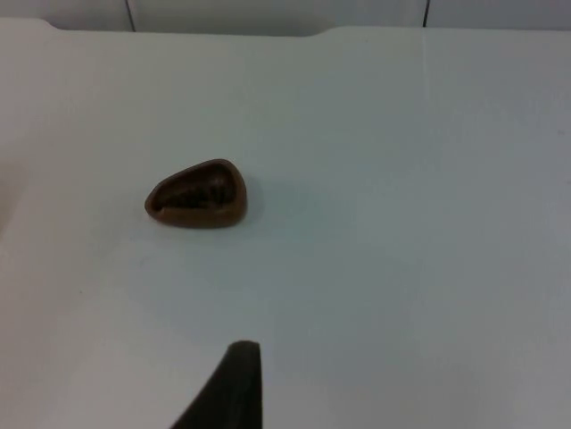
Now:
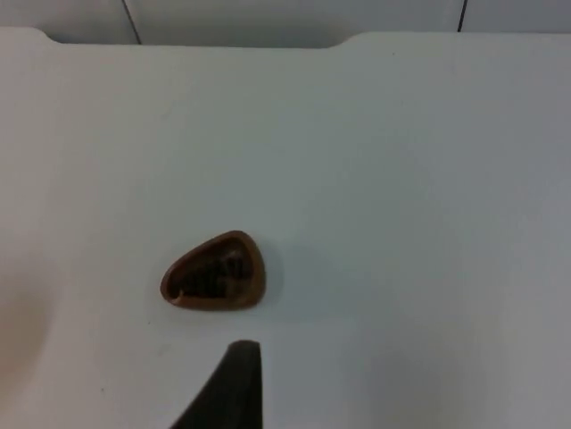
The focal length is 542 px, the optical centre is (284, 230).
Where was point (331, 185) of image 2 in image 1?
[310, 134]
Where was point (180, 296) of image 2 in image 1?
[163, 210]
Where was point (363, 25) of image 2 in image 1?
[340, 20]
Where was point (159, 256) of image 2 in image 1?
[144, 186]
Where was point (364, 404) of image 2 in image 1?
[341, 301]
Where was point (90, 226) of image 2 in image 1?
[78, 162]
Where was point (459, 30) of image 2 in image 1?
[424, 26]
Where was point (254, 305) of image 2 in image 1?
[235, 223]
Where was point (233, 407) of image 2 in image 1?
on the gripper
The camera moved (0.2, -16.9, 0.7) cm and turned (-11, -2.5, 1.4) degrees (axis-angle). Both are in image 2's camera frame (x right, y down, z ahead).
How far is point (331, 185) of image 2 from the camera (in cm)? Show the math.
Same point in image 1: (310, 134)
Lens distortion: small
Corrected for the turn = (310, 134) rotated by (11, 2.5, -1.4) degrees = (332, 20)
Disparity in y = 20 − 185 = -165 px
Pixels from centre = 20 − 230 = -210 px
Depth = (focal length × move down − pixels from centre × move ahead) / disparity = (542 × (-16.9) − (-210) × 0.7) / (-165) = (-9159.8 − (-147)) / (-165) = -9012.8 / (-165) = 54.6 cm
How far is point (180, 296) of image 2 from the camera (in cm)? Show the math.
Same point in image 1: (163, 210)
Lens distortion: small
Corrected for the turn = (163, 210) rotated by (11, 2.5, -1.4) degrees = (183, 107)
Disparity in y = 107 − 296 = -189 px
Pixels from centre = 107 − 230 = -123 px
Depth = (focal length × move down − pixels from centre × move ahead) / disparity = (542 × (-16.9) − (-123) × 0.7) / (-189) = (-9159.8 − (-86.1)) / (-189) = -9073.7 / (-189) = 48.0 cm
